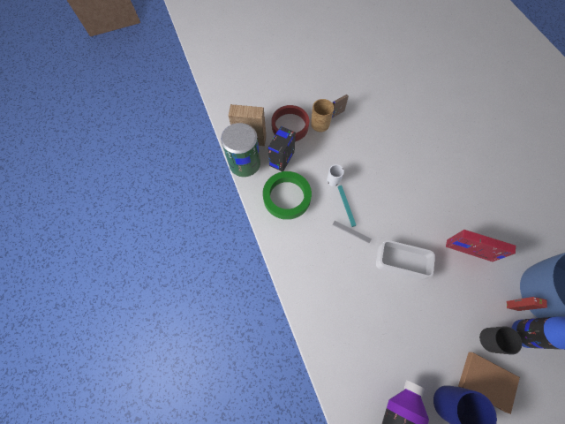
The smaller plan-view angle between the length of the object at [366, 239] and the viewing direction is 60°.
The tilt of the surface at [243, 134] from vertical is 90°.
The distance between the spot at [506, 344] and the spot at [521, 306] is 3 in.
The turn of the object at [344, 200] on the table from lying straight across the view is 75°.
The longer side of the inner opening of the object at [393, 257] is 4 in.
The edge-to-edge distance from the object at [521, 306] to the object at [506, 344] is 2 in.
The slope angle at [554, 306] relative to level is 89°.
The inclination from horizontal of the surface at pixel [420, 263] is 0°.
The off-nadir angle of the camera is 21°.
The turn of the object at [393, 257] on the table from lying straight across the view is 15°.
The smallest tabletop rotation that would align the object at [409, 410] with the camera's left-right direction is 66°.
